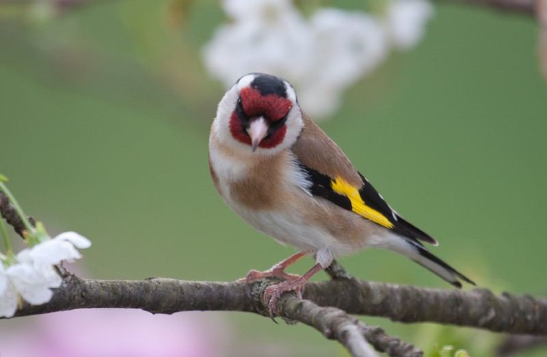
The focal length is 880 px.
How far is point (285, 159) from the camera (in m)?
0.318
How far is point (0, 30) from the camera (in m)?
0.382
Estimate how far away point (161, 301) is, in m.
0.254
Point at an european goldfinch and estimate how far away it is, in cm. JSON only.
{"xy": [301, 186], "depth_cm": 31.8}
